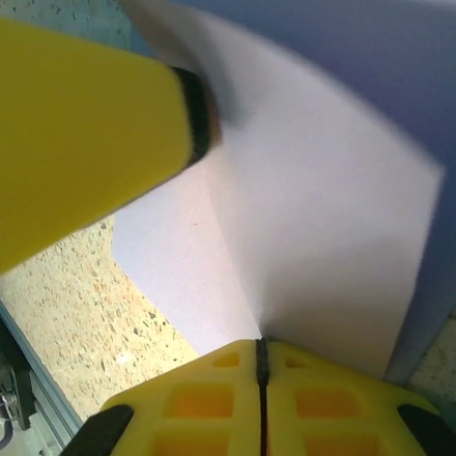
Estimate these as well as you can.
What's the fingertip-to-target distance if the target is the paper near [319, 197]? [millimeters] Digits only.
44
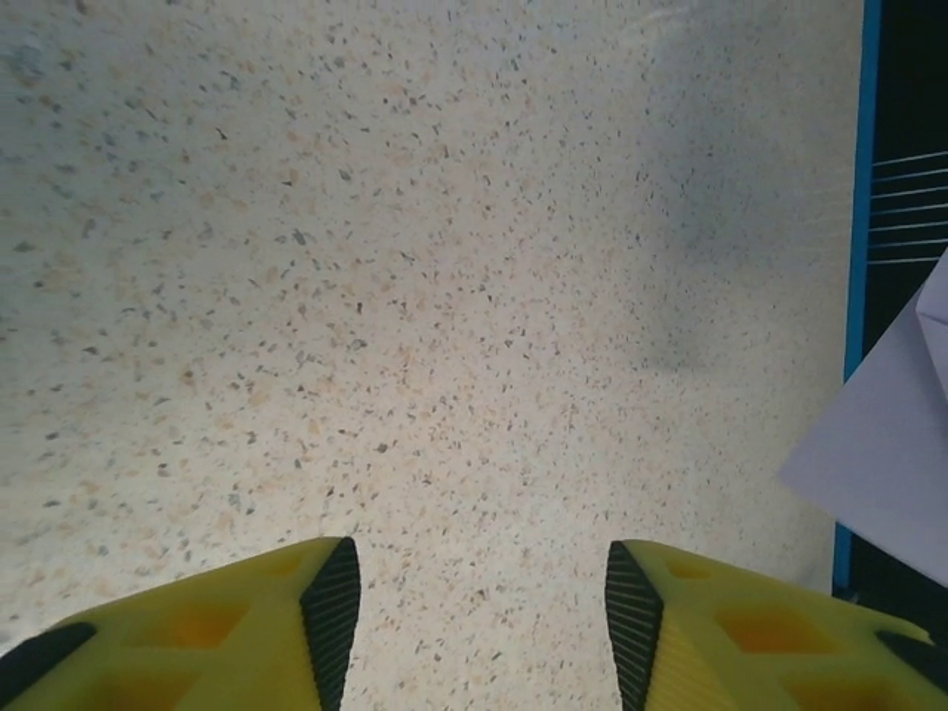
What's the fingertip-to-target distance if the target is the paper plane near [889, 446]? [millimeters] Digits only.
186
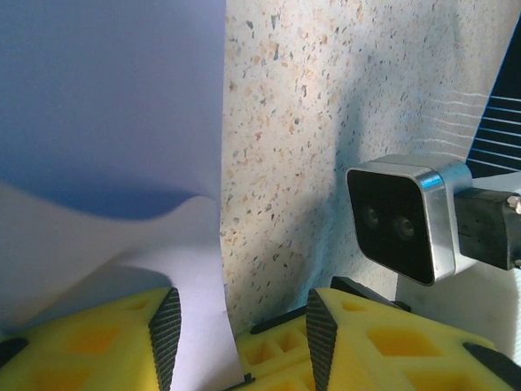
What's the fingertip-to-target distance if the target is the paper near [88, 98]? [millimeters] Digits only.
64
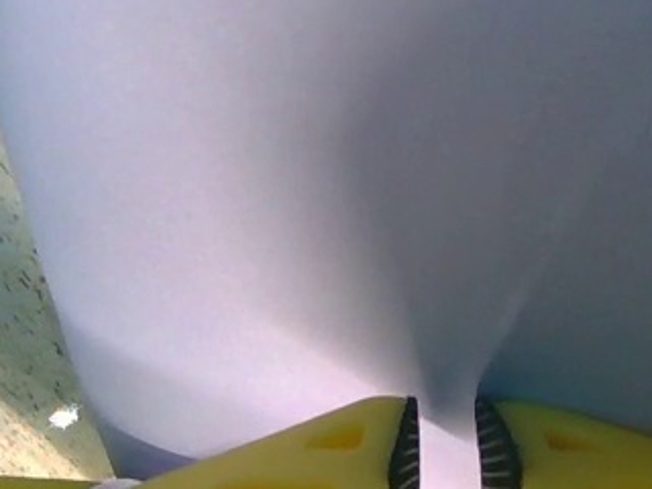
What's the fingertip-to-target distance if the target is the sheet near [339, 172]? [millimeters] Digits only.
35
